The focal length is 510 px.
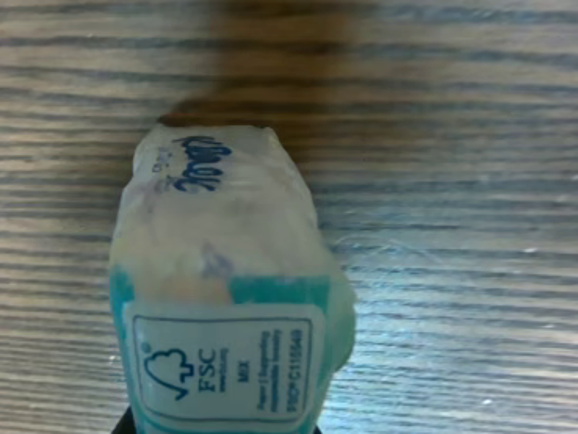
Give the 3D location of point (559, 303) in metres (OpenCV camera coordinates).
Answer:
(0.052, 0.017, 0.107)

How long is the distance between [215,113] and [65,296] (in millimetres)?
54

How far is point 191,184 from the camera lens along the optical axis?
0.066 metres

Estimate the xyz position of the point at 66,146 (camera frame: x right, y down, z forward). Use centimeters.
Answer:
(-4.3, -1.4, 9.3)

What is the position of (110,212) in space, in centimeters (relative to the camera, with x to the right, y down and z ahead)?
(-3.6, -0.1, 9.8)

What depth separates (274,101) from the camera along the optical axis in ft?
0.294

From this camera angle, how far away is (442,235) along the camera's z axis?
100 mm

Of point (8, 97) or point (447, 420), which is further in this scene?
point (447, 420)

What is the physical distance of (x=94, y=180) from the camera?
0.096 metres

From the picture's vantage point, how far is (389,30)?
85mm

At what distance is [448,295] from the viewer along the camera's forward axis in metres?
0.106

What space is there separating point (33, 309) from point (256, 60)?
7.4 cm

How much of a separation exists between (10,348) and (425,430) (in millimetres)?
99

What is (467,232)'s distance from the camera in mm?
100

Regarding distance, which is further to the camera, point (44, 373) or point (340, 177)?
point (44, 373)

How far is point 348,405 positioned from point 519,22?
8.4cm

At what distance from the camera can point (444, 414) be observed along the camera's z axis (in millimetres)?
119

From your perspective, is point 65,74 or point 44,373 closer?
point 65,74

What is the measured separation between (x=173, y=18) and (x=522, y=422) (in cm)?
11.1

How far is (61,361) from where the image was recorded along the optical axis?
0.115m

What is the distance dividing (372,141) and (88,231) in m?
0.058
